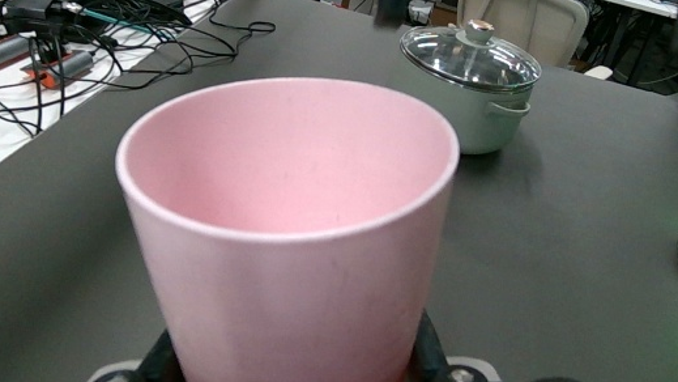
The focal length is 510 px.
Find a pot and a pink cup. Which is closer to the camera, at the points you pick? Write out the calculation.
Pot: pixel (476, 76), depth ≈ 77.1 cm
Pink cup: pixel (286, 199), depth ≈ 14.5 cm
Depths: 14.5 < 77.1
Closer to the camera: pink cup
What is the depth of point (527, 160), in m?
0.888
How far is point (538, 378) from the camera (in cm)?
53.7
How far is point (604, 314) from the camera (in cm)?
62.7
